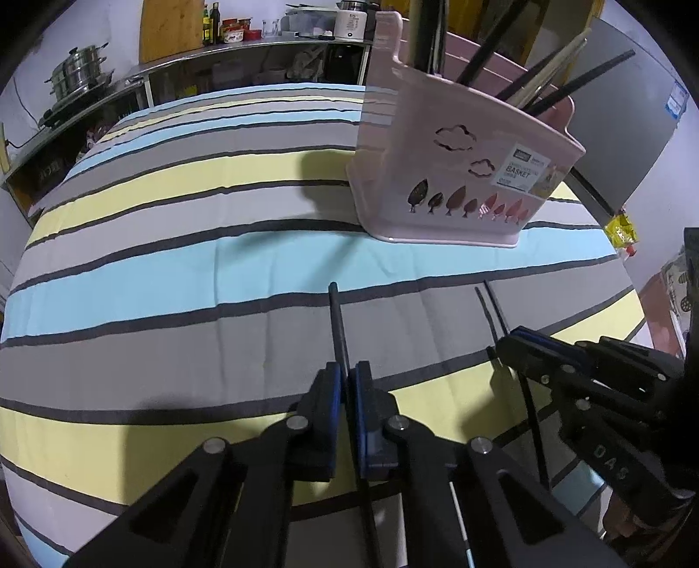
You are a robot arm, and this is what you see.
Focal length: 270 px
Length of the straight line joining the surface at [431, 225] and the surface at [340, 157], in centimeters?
10.7 centimeters
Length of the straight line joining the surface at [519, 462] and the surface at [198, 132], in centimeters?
38.7 centimeters
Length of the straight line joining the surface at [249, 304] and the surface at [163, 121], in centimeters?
32.9 centimeters
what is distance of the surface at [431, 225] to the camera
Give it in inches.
6.7 inches
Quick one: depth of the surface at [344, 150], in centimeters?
22.0 centimeters
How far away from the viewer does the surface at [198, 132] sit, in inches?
8.3 inches
